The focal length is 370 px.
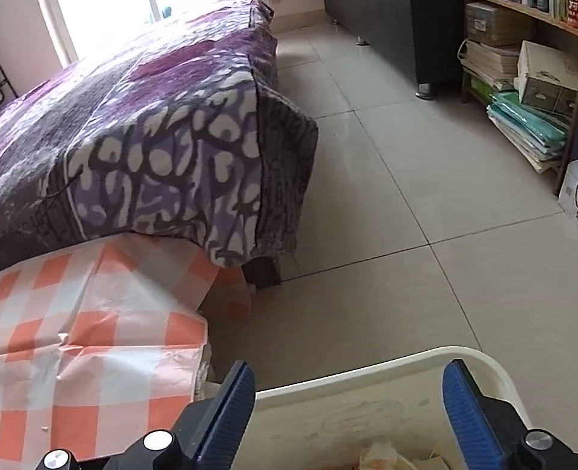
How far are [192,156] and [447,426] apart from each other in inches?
16.08

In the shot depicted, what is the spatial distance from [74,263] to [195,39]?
0.58 meters

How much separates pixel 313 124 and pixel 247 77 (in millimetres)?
116

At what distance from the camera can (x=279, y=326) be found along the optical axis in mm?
595

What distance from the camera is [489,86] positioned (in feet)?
2.73

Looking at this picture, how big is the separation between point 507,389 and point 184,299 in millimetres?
392

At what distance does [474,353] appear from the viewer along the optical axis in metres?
0.22

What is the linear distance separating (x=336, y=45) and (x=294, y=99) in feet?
2.13

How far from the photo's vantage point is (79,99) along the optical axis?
2.179 ft

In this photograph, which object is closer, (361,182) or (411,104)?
(361,182)

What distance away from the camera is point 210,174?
0.43 m

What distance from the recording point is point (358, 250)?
674 mm

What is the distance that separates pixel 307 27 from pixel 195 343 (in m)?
2.24

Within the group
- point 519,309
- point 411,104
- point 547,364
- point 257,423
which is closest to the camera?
point 257,423

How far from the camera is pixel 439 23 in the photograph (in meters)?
0.85

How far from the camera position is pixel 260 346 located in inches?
22.68

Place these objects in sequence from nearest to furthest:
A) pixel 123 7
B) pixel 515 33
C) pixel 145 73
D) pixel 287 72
pixel 145 73
pixel 515 33
pixel 287 72
pixel 123 7

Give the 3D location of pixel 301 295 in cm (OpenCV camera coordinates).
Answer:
(2.0, 10.4, 63.1)

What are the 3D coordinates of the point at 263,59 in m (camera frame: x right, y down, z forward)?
(-0.058, -0.324, 0.635)

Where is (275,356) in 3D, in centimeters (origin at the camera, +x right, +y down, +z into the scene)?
(-2.4, 18.7, 55.7)

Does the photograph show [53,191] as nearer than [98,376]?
No

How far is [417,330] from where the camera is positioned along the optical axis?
1.738 ft

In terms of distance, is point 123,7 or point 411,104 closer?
point 411,104
